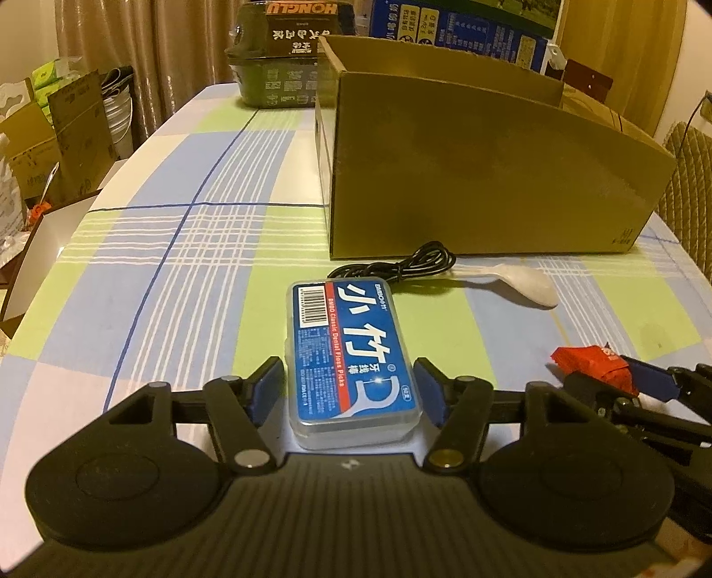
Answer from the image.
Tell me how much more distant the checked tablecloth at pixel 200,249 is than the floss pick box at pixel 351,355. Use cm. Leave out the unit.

10.8

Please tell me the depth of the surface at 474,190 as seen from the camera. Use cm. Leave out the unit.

21.1

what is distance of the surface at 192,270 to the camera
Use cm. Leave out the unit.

23.0

